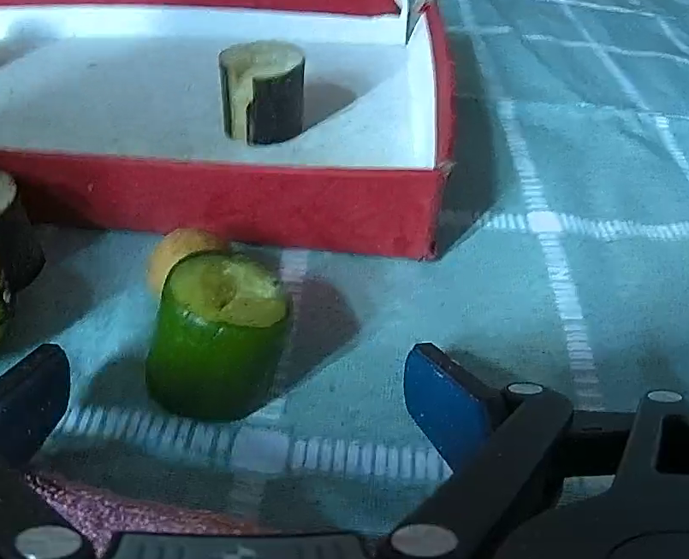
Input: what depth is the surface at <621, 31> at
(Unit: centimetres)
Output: 43.1 centimeters
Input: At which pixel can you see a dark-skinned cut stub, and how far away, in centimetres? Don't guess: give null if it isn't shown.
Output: <262, 92>, 24.4 centimeters
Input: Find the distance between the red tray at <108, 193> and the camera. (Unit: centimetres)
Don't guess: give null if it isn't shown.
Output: 19.6 centimeters
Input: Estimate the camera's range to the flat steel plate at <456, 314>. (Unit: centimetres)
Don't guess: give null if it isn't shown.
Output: null
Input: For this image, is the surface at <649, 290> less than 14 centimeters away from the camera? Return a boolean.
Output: false
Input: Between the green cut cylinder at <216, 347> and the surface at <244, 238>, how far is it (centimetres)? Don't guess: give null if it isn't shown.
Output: 6.9 centimeters
